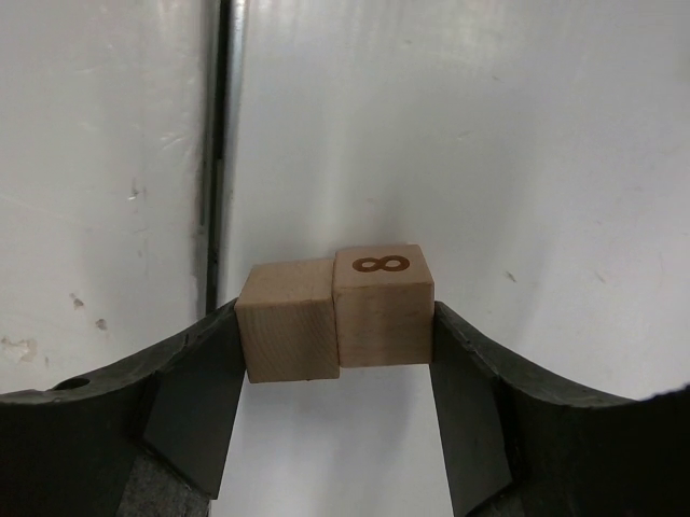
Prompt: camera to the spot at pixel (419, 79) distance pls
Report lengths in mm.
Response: approximately 137 millimetres

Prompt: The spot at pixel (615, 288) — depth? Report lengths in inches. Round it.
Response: approximately 7 inches

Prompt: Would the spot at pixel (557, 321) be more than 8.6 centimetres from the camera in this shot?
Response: yes

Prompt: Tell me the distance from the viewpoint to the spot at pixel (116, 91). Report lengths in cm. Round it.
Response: approximately 13 centimetres

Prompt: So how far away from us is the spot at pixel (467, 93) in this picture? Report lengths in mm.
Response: approximately 139 millimetres

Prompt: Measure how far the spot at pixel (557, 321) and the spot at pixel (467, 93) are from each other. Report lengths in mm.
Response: approximately 99 millimetres

